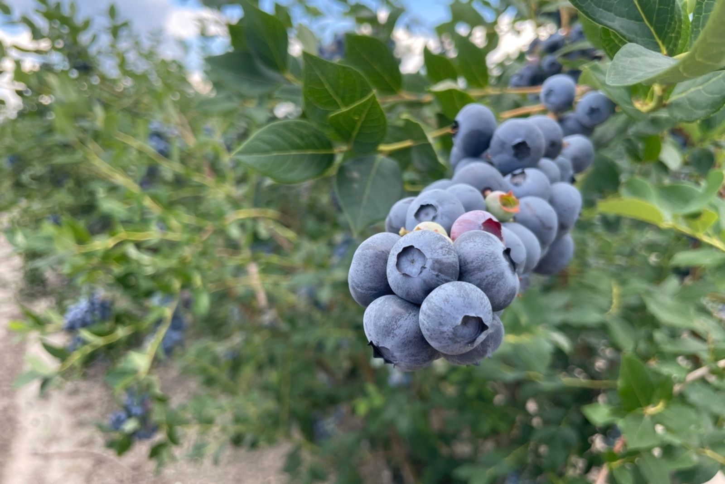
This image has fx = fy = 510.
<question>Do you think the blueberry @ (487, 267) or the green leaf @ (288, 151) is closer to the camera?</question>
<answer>blueberry</answer>
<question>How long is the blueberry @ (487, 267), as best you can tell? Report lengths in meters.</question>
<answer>0.018</answer>
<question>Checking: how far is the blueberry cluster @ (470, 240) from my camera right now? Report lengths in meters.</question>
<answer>0.113</answer>
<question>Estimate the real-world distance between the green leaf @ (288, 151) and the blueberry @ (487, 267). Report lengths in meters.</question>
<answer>0.086</answer>
